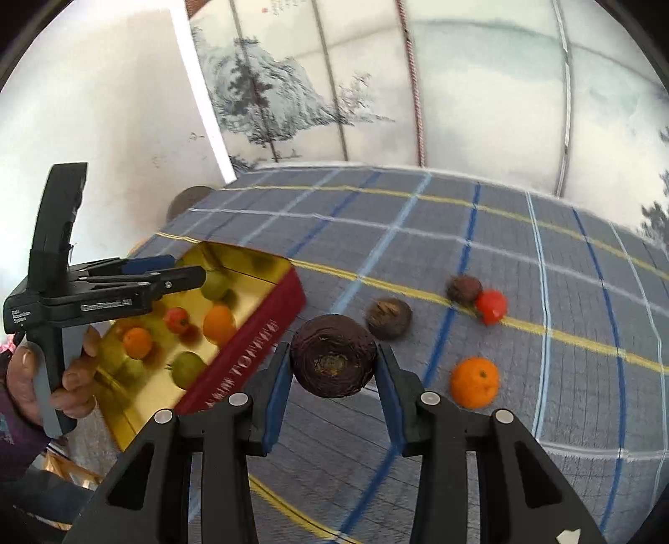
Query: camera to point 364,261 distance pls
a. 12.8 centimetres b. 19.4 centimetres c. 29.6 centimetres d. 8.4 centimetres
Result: c
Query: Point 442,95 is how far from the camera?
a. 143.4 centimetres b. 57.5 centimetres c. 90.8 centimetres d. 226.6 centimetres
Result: b
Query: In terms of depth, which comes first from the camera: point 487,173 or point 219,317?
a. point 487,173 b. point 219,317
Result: b
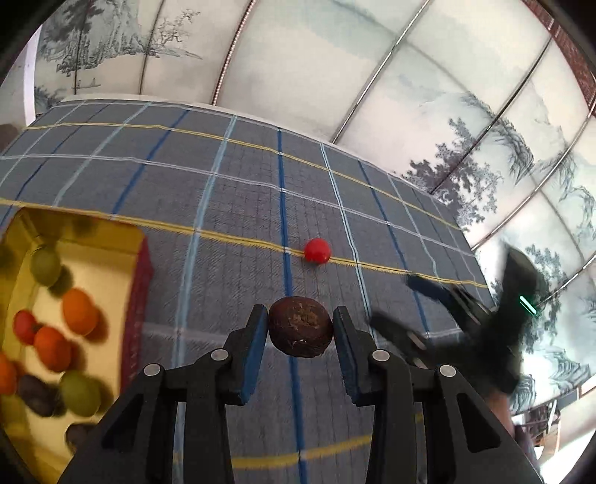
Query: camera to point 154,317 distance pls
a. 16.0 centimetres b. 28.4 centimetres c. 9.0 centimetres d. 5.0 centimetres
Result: a
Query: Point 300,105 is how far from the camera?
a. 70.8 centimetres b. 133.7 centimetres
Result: a
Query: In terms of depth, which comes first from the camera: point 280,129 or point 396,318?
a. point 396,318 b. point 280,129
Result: a
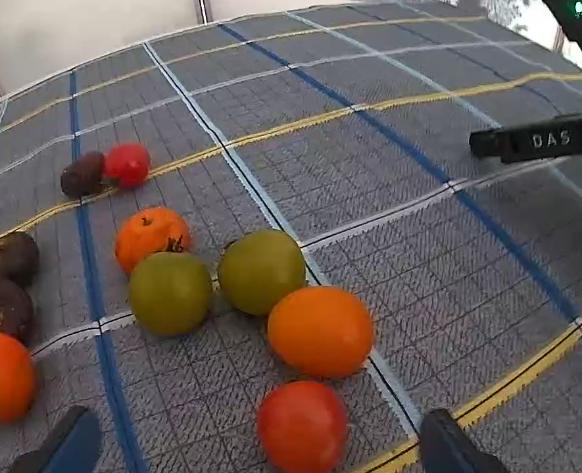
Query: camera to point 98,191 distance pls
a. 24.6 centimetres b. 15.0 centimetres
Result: a
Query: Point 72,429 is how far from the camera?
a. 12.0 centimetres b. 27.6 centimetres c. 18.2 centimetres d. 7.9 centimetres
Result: d
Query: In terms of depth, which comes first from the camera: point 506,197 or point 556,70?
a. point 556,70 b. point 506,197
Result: b
